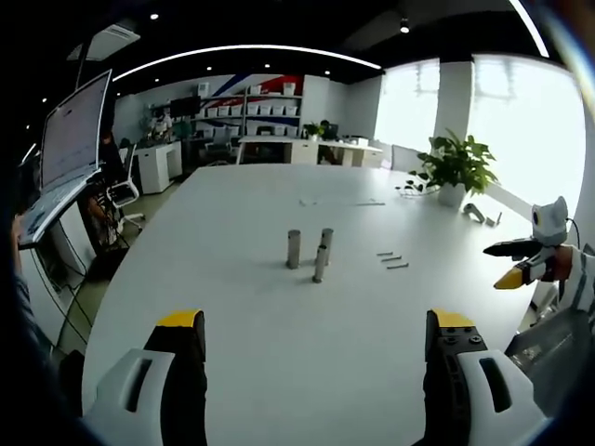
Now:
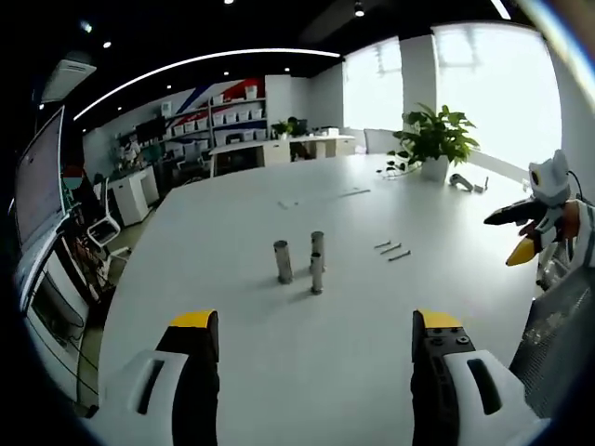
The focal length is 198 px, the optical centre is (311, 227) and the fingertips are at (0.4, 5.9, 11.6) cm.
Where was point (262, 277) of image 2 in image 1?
[270, 260]
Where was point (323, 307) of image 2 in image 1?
[321, 295]
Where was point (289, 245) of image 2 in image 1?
[301, 235]
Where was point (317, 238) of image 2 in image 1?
[327, 234]
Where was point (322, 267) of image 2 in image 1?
[326, 261]
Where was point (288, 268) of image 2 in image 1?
[297, 255]
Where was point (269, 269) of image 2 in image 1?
[278, 254]
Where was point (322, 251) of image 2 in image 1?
[329, 246]
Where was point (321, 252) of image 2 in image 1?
[327, 246]
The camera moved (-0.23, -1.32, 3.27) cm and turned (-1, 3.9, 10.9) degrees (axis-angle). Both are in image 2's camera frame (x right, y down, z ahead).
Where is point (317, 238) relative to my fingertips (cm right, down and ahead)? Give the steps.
Match in image 1: (327, 234)
Lens distortion: small
Corrected for the turn = (327, 234) rotated by (1, -3.9, -10.9) degrees = (314, 229)
Parallax in y = 229 - 238 = -9 px, too small to triangulate
Depth ~ 27.7 cm
Right of the camera = (x - centre x) * depth / focal length = (317 - 311) * 27.7 / 198 = 0.8 cm
Down from the camera = (y - centre y) * depth / focal length = (238 - 227) * 27.7 / 198 = 1.5 cm
Offset = (right, down, depth) - fingertips = (0.8, 1.5, 27.7) - (0.4, 5.9, 11.6) = (0.4, -4.4, 16.1) cm
Is that point where the fingertips would close? no
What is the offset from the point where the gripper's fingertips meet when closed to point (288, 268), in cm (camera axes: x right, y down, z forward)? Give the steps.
Match in image 1: (297, 255)
Lens distortion: small
Corrected for the turn = (297, 255) rotated by (1, -3.9, -10.9) degrees = (289, 255)
Parallax in y = 255 - 268 = -13 px
Pixels from centre = 255 - 227 = 28 px
Depth = (focal length * move down - pixels from centre * move ahead) / parallax = (198 * (-1.32) - 28 * 3.27) / (-13) = (-261.36 - 91.56) / (-13) = -352.92 / (-13) = 27.1 cm
Right of the camera = (x - centre x) * depth / focal length = (288 - 311) * 27.1 / 198 = -3.1 cm
Down from the camera = (y - centre y) * depth / focal length = (268 - 227) * 27.1 / 198 = 5.6 cm
Offset = (right, down, depth) - fingertips = (-3.1, 5.6, 27.1) - (0.4, 5.9, 11.6) = (-3.5, -0.3, 15.5) cm
Is that point where the fingertips would close? no
